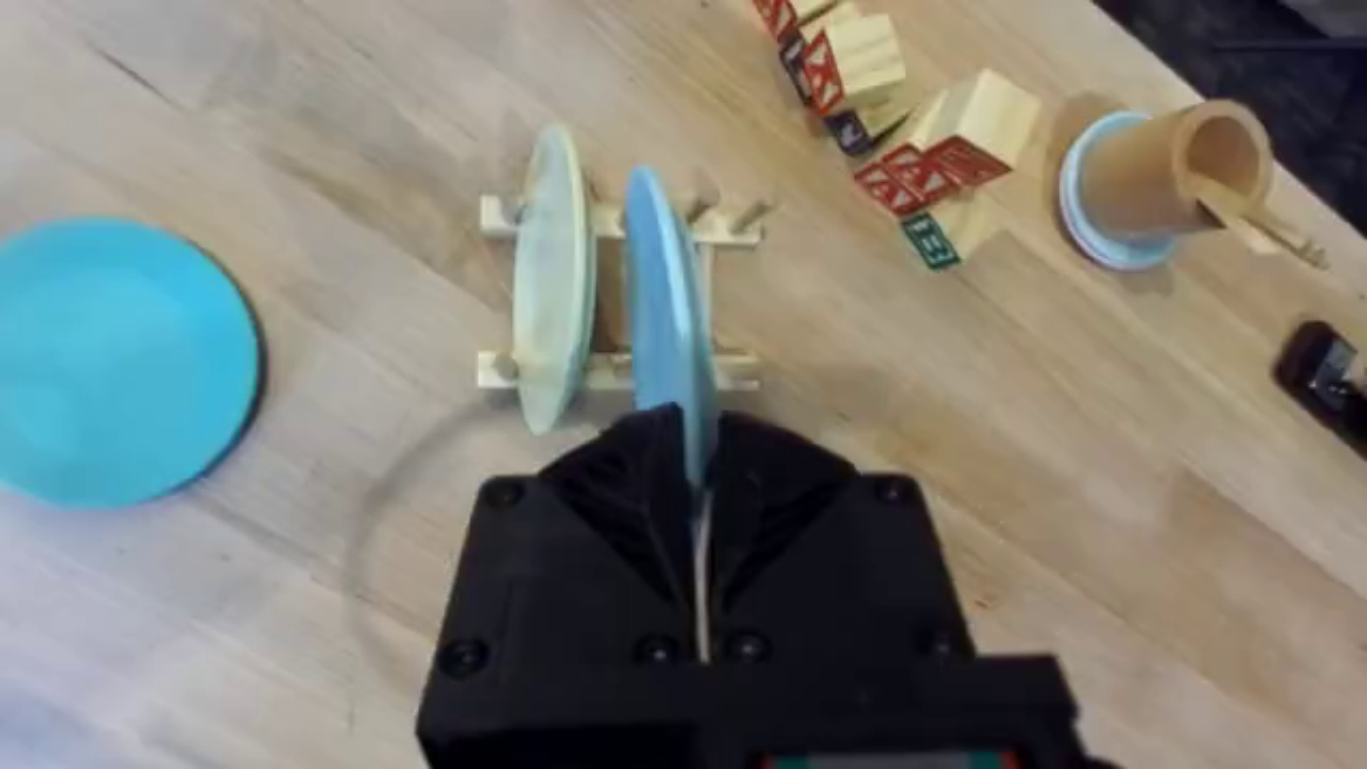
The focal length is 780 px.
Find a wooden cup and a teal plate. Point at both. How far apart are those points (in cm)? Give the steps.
Wooden cup: at (1207, 139), depth ≈ 36.1 cm
Teal plate: at (131, 342), depth ≈ 31.5 cm
Offset across the image ≈ 47.5 cm
Depth offset = 36.1 - 31.5 = 4.6 cm
Straight-line distance = √(offset across the image² + depth offset²) = √(47.5² + 4.6²) = 47.7 cm
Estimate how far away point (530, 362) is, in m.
0.317
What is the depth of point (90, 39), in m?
0.318
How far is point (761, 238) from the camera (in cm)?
36.7
